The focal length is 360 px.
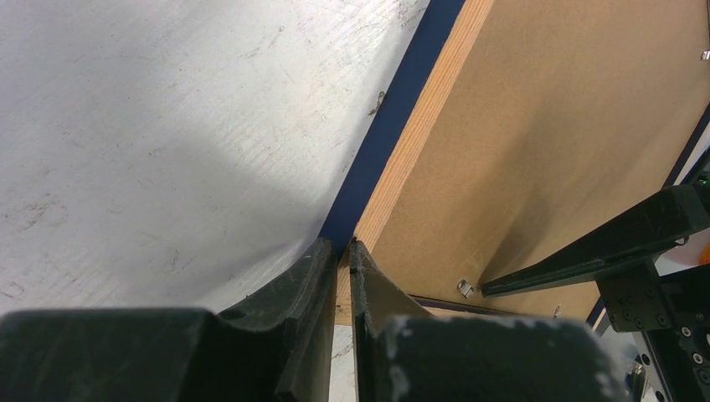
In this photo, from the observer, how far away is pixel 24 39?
3.41 inches

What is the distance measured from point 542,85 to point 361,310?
0.197m

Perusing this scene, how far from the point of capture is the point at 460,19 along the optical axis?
0.154m

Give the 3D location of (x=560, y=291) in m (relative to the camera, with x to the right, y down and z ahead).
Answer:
(0.203, 0.084, 0.351)

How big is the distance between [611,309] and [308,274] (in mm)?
220

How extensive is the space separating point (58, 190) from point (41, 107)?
23 mm

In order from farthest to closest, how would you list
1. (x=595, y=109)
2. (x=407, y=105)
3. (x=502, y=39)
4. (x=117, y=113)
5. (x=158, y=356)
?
(x=595, y=109)
(x=502, y=39)
(x=407, y=105)
(x=117, y=113)
(x=158, y=356)

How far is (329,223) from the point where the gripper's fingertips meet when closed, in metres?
0.014

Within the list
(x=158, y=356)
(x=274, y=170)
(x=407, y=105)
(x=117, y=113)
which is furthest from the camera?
(x=407, y=105)

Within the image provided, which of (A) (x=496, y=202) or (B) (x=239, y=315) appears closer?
(B) (x=239, y=315)

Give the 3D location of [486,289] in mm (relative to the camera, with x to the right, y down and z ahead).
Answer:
(89, 56, 240)

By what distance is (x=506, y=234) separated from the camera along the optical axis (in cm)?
24.5

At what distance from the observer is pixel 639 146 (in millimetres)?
339

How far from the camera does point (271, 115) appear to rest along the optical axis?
12.9 centimetres

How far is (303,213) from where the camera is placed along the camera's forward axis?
0.498ft

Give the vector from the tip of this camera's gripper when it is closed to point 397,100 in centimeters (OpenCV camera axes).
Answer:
(2.4, -6.2, 0.7)

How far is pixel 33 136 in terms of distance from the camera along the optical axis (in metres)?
0.094

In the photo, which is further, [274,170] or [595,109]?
[595,109]

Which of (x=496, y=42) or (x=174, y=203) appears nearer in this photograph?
(x=174, y=203)

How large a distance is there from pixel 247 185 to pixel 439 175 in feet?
0.319

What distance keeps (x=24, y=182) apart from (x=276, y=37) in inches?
3.30

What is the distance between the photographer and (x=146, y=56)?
102 mm

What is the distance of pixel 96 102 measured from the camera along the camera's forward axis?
9.9cm

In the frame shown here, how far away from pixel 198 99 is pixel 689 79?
45.9 cm

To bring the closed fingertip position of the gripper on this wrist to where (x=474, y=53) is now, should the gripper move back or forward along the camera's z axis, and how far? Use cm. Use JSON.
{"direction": "forward", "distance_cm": 1.9}

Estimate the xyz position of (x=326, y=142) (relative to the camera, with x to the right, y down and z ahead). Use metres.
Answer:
(-0.010, -0.025, 0.146)

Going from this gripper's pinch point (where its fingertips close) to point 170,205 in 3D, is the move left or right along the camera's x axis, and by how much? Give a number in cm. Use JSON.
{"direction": "left", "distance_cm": 5.6}
